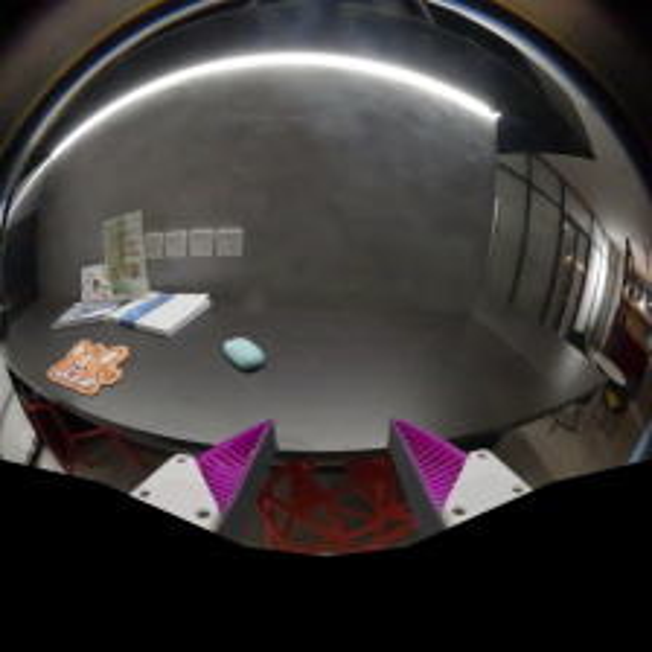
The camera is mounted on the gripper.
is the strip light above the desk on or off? the strip light is on.
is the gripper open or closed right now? the gripper is open.
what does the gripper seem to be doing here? reaching toward items on a desk
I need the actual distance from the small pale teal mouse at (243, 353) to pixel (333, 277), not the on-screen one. Roughly 18.4 inches.
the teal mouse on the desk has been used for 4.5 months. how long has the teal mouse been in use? it has been in use for 4.5 months.
